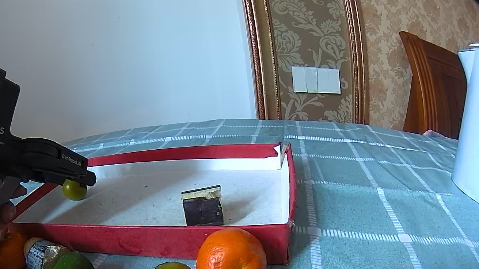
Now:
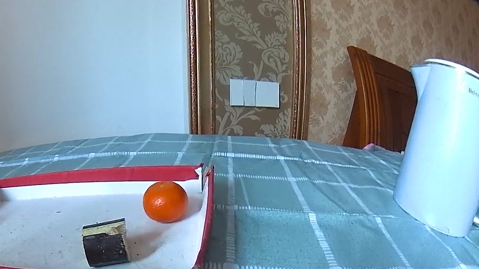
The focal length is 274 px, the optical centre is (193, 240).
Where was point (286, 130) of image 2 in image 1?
[349, 116]
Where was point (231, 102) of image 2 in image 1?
[295, 89]
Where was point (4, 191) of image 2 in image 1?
[90, 169]
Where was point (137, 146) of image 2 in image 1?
[211, 131]
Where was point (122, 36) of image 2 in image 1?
[182, 28]
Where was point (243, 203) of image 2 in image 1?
[318, 179]
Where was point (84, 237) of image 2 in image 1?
[184, 201]
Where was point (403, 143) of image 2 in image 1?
[459, 127]
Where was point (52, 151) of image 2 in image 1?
[126, 137]
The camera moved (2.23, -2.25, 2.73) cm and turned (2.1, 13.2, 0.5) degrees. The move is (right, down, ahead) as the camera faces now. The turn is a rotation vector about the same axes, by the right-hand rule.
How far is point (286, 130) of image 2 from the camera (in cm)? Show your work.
In image 1: (349, 116)
Lens distortion: too large to triangulate
Estimated depth ≈ 86.5 cm
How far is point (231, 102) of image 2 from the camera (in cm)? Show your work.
In image 1: (295, 89)
Lens distortion: too large to triangulate
Estimated depth ≈ 79.1 cm
